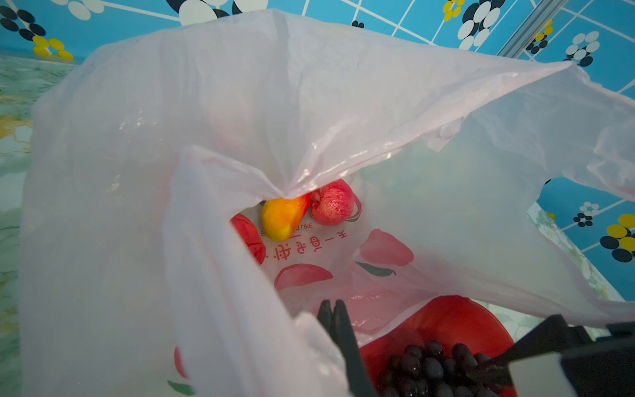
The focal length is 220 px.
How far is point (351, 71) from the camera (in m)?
0.11
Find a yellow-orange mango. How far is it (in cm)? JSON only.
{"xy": [281, 217], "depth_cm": 24.7}
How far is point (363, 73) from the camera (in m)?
0.11
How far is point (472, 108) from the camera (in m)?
0.10
